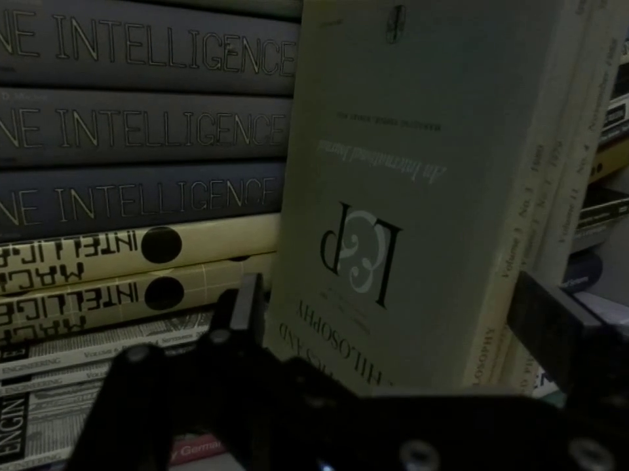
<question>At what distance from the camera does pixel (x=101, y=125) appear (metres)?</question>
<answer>0.230</answer>
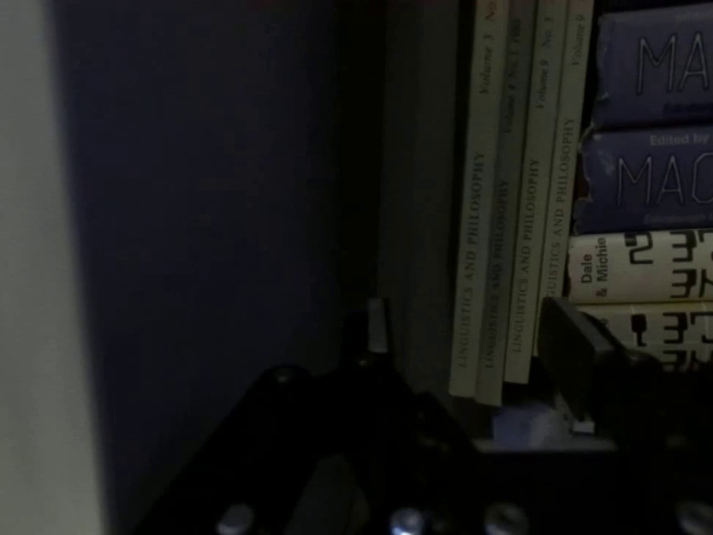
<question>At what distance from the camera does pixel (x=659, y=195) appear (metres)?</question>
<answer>0.185</answer>
